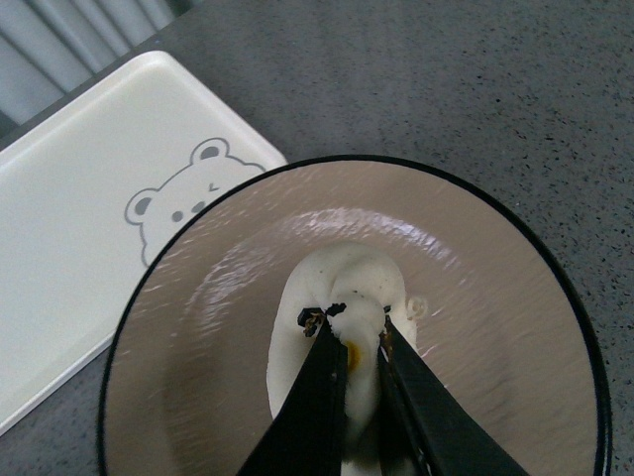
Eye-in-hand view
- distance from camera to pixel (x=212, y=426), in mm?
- Approx. 188 millimetres.
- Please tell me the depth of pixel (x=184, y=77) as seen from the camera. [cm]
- Approx. 39.1 centimetres.
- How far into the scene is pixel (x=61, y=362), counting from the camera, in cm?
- Approx. 26.1 centimetres.
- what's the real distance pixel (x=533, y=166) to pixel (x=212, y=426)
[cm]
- Approx. 23.8 centimetres.
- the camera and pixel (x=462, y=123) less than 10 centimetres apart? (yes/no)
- No.
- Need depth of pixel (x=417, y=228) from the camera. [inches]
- Approx. 7.9 inches.
